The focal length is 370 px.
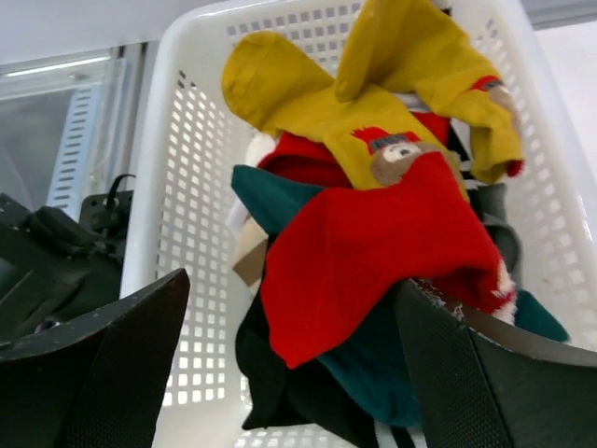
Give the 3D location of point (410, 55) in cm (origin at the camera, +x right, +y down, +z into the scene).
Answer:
(8.9, -13.6, 28.8)

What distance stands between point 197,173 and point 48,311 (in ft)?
0.455

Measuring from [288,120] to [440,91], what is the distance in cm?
11.9

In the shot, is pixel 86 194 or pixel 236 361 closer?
pixel 236 361

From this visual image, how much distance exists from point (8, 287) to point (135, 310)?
0.155m

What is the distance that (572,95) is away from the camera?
1.076ft

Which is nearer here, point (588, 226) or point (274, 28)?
point (588, 226)

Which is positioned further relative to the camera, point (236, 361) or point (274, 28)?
point (274, 28)

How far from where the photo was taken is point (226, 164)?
1.080 ft

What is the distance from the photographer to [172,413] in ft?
0.733

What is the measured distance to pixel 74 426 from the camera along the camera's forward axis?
0.238 feet

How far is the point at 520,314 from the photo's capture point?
172 millimetres

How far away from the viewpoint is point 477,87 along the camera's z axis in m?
0.239

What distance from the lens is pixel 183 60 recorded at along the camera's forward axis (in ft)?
0.964

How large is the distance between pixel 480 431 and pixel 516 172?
193 millimetres

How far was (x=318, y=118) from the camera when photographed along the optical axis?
273 mm

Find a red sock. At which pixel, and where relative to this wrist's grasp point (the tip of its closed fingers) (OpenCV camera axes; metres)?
(373,243), offset (0.033, -0.014, -0.004)

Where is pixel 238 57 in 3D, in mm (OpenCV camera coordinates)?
(-50, -141, 303)
